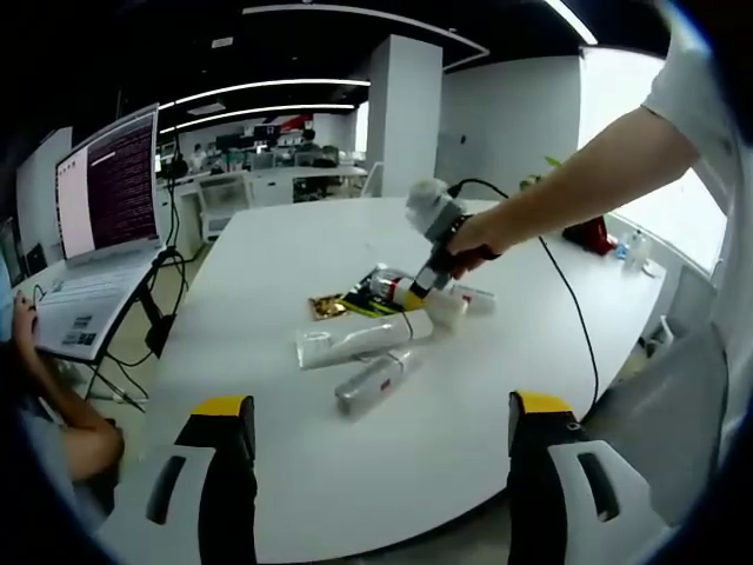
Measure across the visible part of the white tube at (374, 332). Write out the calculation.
Actual span: about 19.4 cm
Opposite edges: (297, 349), (429, 321)
Apparent span = sqrt((429 - 297)^2 + (349 - 321)^2) = 135 px
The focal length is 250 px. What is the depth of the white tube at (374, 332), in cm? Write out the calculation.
Depth = focal length * actual span / apparent span = 250 * 19.4 / 135 = 35.9 cm
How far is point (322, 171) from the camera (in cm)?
249.9
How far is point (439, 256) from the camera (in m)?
0.324
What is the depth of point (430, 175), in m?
3.013
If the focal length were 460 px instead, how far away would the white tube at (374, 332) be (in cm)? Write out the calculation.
Depth = focal length * actual span / apparent span = 460 * 19.4 / 135 = 66.1 cm
